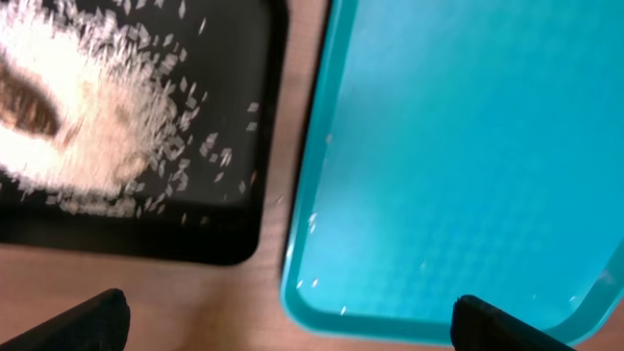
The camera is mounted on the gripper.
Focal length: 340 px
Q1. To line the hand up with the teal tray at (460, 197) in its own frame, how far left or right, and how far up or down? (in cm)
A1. right 13.4 cm; down 5.1 cm

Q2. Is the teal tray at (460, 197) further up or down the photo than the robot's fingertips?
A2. up

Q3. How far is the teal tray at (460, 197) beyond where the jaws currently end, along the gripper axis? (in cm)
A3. 16.5 cm

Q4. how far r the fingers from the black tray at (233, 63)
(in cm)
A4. 17.3 cm

